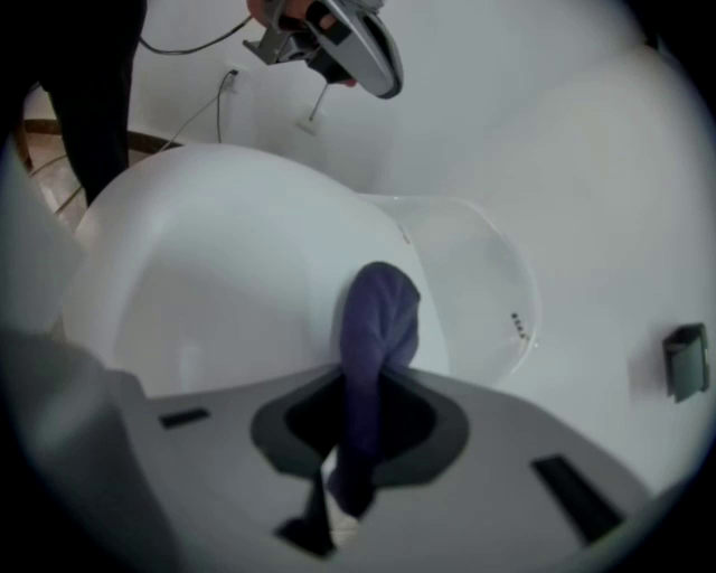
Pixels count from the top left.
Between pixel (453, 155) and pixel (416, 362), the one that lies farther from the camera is pixel (453, 155).
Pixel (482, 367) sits 0.199 metres from the camera.
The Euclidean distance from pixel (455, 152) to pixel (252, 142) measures 0.859 metres.
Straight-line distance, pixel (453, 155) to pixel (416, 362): 0.847 metres.
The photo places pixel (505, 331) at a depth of 0.210 metres.
